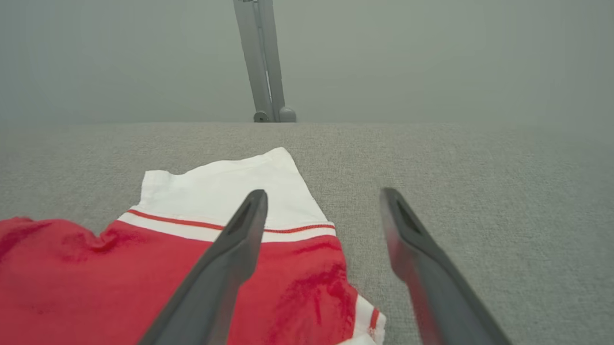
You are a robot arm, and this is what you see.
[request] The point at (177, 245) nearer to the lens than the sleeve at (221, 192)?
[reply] yes
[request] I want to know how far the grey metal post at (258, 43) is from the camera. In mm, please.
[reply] 564 mm
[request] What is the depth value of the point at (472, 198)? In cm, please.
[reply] 23.4 cm
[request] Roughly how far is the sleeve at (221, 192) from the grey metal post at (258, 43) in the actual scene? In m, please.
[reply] 0.419 m
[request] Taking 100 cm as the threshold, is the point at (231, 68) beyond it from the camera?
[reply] no
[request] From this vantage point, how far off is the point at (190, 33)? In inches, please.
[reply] 22.2 in
